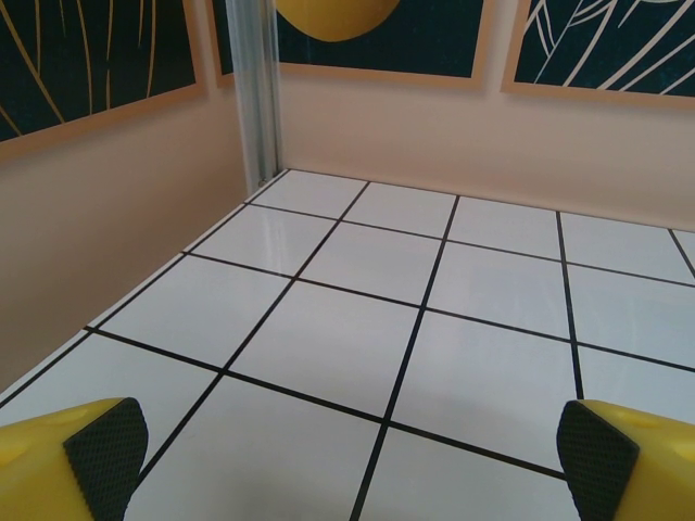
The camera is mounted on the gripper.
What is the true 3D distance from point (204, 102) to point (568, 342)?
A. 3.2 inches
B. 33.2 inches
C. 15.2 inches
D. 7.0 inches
C
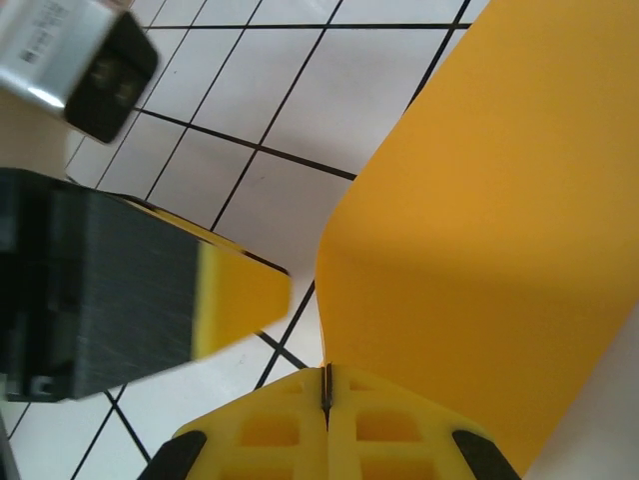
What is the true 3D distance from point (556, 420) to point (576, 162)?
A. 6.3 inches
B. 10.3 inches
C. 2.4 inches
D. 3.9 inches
D
